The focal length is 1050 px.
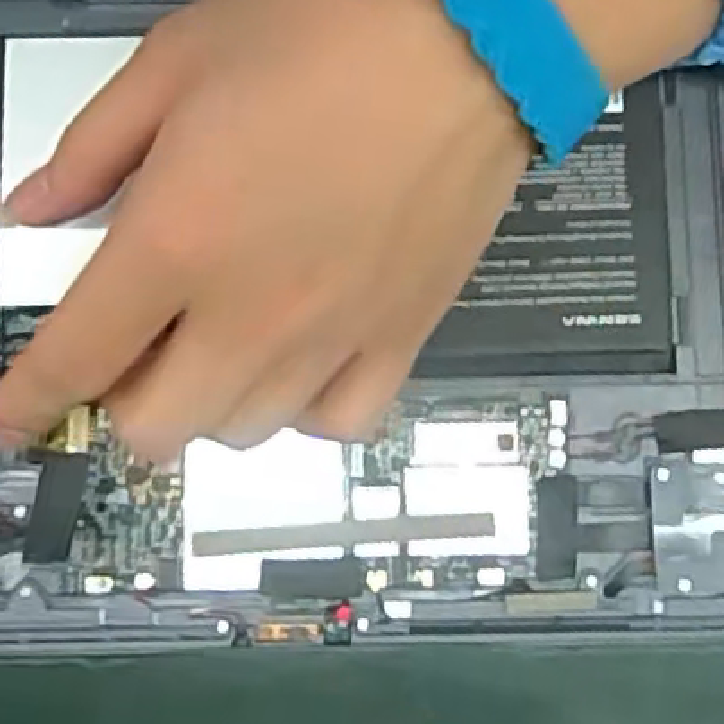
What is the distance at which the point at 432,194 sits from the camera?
0.691ft

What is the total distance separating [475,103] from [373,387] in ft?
0.225

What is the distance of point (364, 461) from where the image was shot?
0.267m

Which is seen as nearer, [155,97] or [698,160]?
[155,97]

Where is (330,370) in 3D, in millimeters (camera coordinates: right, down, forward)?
(-7, 1, 226)

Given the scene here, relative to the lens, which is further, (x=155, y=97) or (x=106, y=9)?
(x=106, y=9)

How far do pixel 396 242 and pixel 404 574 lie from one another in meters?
0.093

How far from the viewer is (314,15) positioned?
0.202m

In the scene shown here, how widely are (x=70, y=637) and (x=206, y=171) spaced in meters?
0.128

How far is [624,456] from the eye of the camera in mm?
265

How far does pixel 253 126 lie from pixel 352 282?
1.44 inches

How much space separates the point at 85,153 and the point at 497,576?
0.461 feet

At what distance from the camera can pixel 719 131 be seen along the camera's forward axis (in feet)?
0.878

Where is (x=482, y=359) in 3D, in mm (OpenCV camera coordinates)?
(31, -1, 268)

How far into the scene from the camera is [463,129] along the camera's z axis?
8.11 inches

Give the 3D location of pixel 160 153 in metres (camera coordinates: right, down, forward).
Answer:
(-0.039, -0.041, 0.204)

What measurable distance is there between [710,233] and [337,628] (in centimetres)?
13.6

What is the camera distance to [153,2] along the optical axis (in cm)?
27.4

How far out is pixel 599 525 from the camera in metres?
0.264

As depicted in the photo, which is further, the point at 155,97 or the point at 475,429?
the point at 475,429

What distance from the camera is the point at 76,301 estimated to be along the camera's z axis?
0.210 metres
